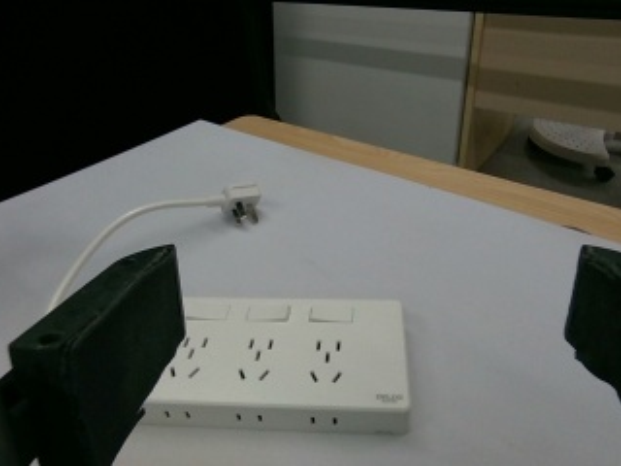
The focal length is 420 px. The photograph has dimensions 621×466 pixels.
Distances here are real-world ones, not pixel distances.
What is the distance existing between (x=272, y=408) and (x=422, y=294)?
151 millimetres

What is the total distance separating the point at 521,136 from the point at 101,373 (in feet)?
7.104

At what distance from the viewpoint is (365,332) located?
273 mm

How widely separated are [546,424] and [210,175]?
0.430m

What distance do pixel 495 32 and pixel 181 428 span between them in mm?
1442

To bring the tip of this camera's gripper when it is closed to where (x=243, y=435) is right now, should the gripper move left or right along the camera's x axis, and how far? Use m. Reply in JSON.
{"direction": "left", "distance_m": 0.054}

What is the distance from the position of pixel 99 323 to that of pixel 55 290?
0.363 m

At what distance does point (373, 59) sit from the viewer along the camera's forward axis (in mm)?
1567

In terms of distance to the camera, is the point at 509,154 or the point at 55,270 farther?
the point at 509,154

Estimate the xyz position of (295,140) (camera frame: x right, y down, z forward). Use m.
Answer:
(-0.021, -0.138, 0.636)

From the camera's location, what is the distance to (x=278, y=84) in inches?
74.67

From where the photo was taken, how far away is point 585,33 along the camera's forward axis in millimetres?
1161

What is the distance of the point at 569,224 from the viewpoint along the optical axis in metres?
0.413

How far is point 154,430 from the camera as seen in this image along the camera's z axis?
25.9 centimetres

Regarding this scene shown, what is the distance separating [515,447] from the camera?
227 millimetres

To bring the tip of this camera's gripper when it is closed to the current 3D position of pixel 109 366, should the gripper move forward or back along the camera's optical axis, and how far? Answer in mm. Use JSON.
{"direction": "back", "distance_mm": 43}

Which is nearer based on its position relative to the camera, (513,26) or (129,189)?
(129,189)

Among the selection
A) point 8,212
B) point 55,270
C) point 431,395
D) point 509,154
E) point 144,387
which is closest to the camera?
point 144,387

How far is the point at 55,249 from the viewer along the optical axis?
0.426 meters

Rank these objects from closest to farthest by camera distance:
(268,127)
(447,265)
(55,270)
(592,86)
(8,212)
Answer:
1. (447,265)
2. (55,270)
3. (8,212)
4. (268,127)
5. (592,86)

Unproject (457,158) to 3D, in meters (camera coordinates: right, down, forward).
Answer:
(0.553, -0.282, 1.560)

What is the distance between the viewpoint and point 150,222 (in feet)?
1.478

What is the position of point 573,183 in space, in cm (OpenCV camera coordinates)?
(101.6, -19.1, 156.5)

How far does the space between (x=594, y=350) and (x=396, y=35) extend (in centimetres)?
158.5

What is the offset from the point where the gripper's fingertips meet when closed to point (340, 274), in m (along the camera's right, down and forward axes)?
(0.010, 0.029, 0.246)

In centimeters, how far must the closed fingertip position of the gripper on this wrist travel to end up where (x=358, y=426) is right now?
16.5

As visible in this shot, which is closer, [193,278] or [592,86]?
[193,278]
